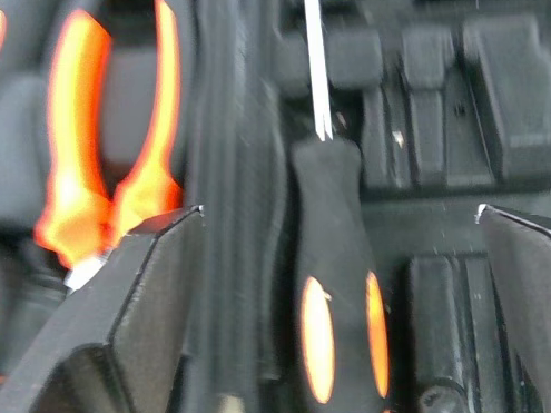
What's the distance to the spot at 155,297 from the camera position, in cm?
7.3 centimeters
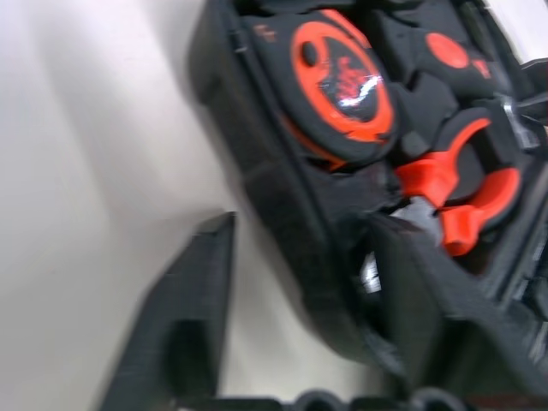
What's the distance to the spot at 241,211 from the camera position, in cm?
11.2 centimeters
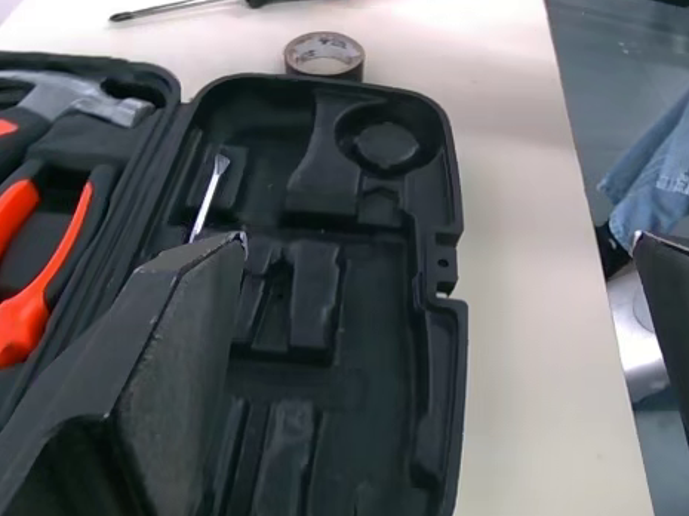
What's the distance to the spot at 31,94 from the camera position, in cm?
31.7 centimeters
